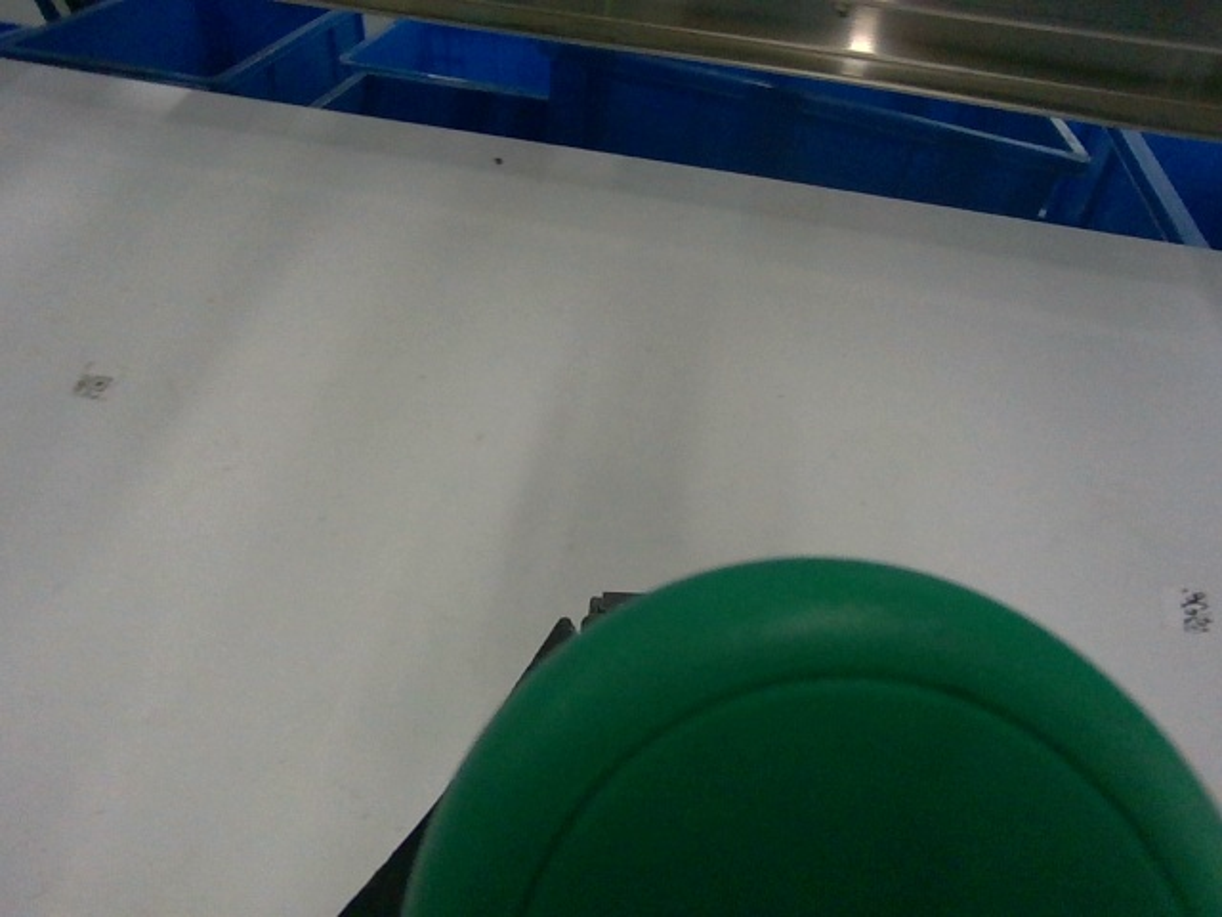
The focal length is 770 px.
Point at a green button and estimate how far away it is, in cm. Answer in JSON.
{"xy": [821, 755], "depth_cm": 6.2}
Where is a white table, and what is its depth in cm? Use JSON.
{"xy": [480, 325], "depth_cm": 35.6}
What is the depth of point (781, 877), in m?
0.060
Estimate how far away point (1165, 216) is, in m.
0.593
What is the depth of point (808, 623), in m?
0.066
